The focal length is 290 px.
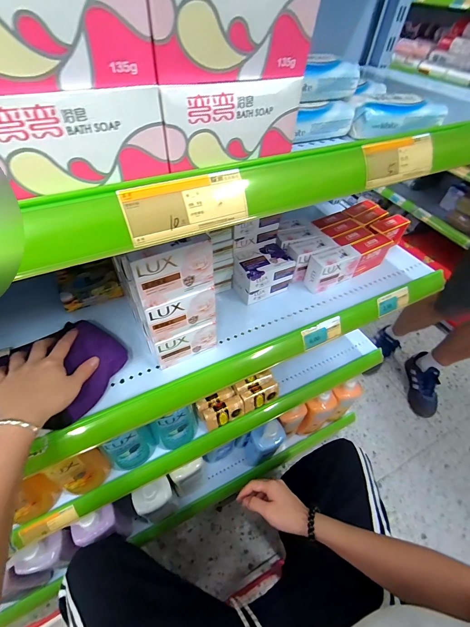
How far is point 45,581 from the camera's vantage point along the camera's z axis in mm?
711

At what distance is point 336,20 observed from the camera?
57.4 centimetres

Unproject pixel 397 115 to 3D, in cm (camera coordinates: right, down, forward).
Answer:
(15.6, -19.0, 28.3)

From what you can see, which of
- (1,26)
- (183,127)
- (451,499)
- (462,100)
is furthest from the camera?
(451,499)

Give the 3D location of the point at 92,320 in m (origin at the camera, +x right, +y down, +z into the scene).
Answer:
(-0.238, 0.011, 0.491)

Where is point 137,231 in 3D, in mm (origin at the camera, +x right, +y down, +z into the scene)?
(-66, -56, 198)

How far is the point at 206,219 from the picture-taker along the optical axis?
8.50 inches

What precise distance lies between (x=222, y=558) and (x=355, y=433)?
644 mm

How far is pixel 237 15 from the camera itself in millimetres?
161

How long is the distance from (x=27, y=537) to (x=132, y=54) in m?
0.728

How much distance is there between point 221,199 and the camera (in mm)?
214

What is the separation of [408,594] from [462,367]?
144.3 centimetres

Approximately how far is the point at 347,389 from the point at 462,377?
36.46 inches

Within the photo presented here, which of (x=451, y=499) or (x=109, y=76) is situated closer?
(x=109, y=76)

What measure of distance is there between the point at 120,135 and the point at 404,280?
24.04 inches

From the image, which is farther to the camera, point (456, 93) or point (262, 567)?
point (262, 567)

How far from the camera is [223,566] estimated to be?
886 mm

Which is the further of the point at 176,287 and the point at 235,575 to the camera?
the point at 235,575

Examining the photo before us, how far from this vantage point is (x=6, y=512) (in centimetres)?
26.0

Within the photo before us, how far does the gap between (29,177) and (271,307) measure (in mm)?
404

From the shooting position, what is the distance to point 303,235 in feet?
1.846

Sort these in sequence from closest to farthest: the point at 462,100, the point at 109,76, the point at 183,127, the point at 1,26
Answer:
1. the point at 1,26
2. the point at 109,76
3. the point at 183,127
4. the point at 462,100

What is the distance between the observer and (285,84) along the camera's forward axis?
0.199 meters
